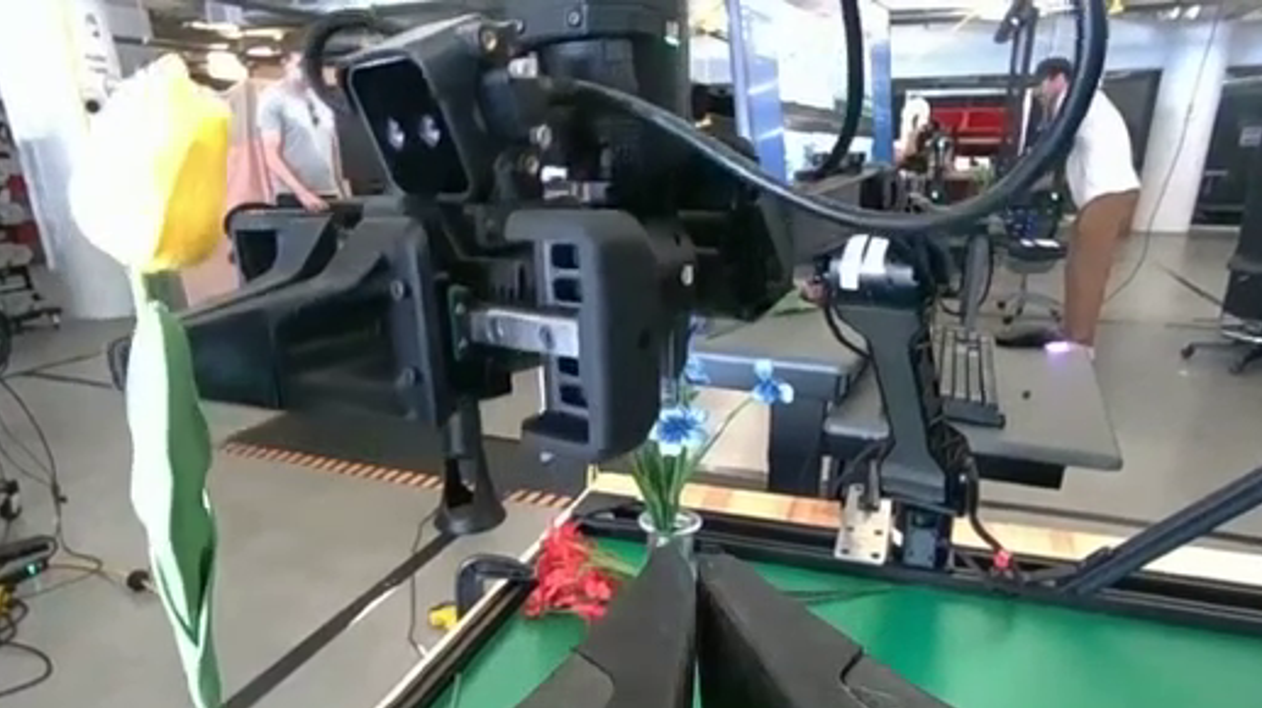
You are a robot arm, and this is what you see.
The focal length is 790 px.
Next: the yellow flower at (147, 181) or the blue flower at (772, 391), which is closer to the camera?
yellow flower

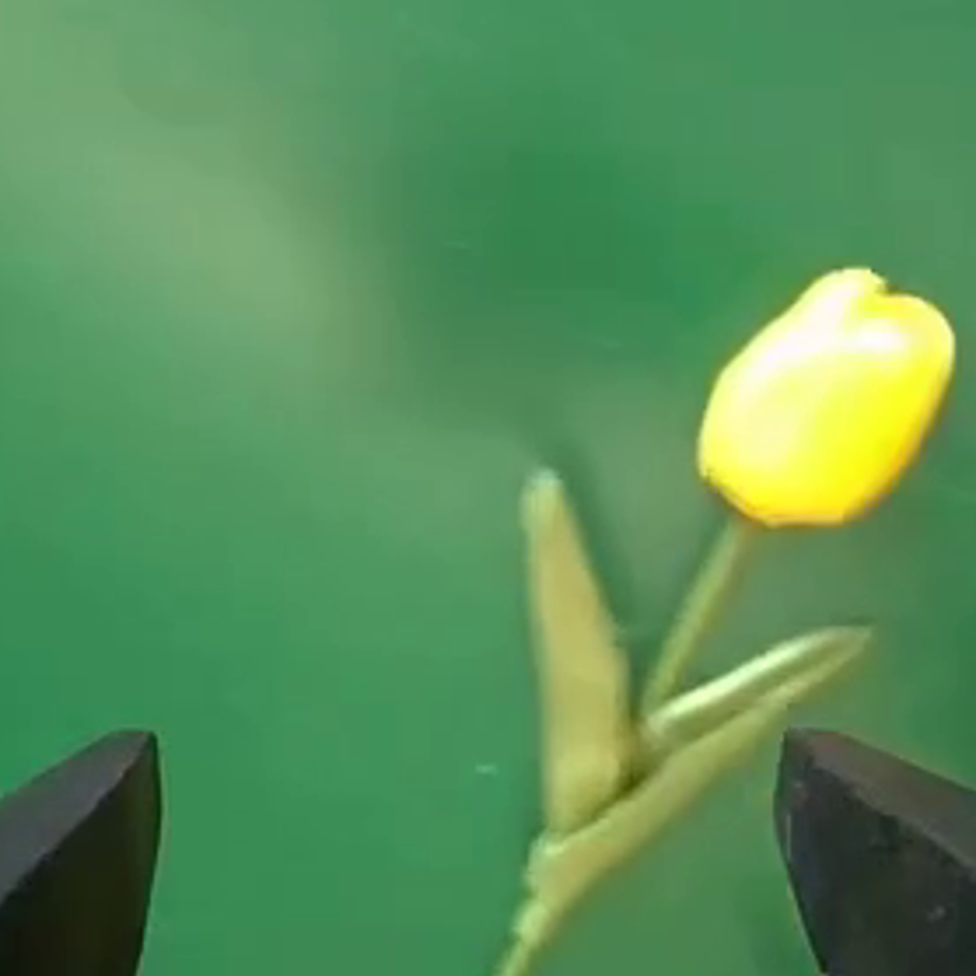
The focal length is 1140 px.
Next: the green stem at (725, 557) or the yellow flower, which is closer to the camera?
yellow flower

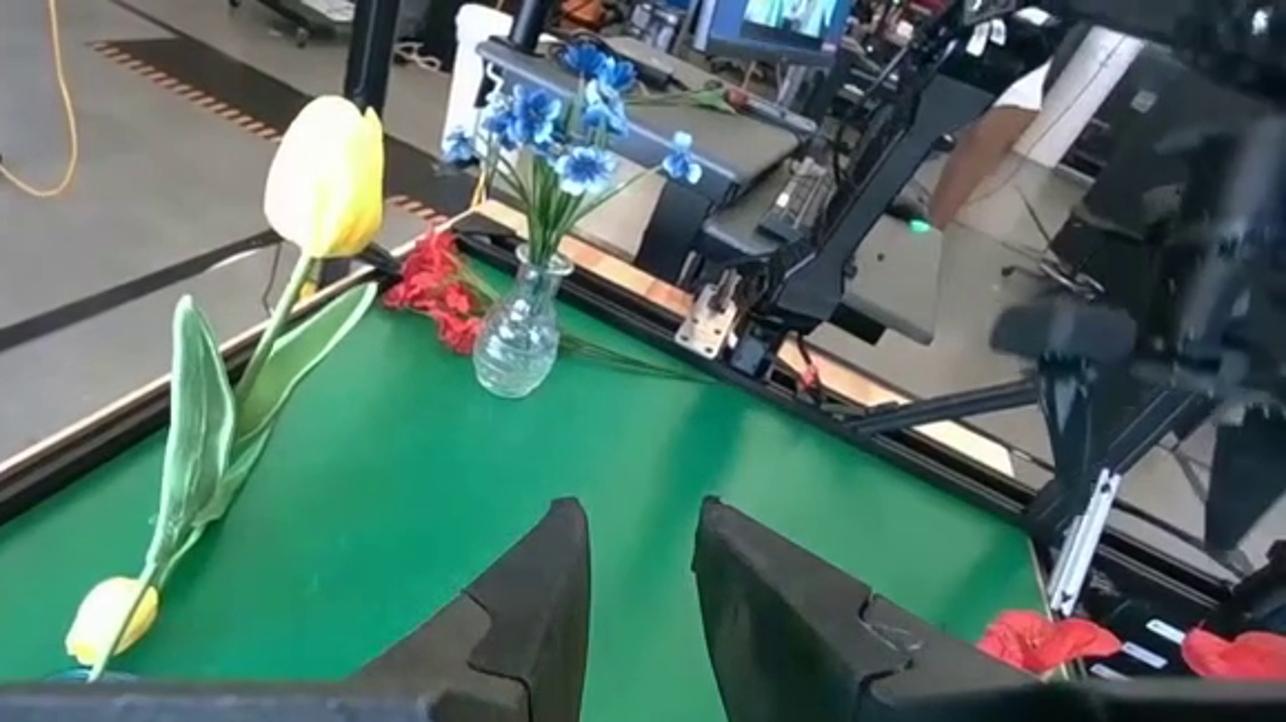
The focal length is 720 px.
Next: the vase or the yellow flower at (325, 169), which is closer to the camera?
yellow flower

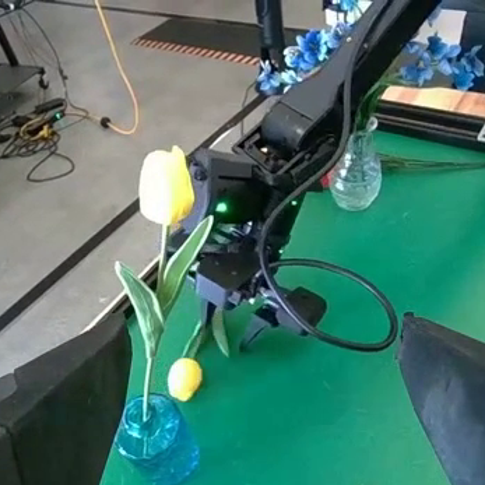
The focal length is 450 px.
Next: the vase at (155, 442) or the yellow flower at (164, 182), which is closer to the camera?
yellow flower

